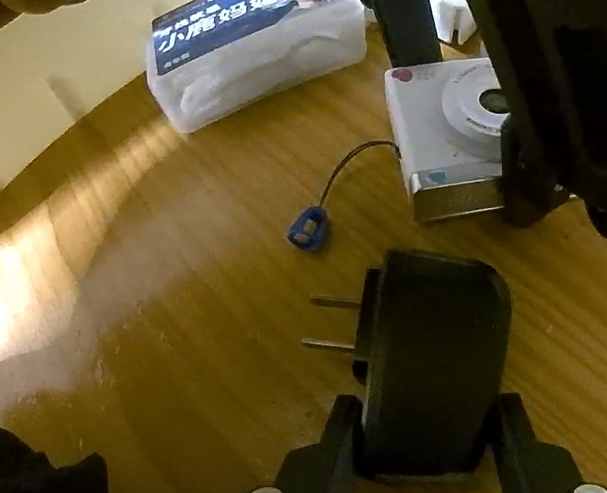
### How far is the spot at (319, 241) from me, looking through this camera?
0.150 m

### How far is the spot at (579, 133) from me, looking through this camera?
0.064 m

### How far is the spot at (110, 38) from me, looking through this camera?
0.193 m

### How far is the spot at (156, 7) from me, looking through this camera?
0.196 m

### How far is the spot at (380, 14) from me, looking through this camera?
0.136 m

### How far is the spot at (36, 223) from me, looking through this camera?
0.195 m

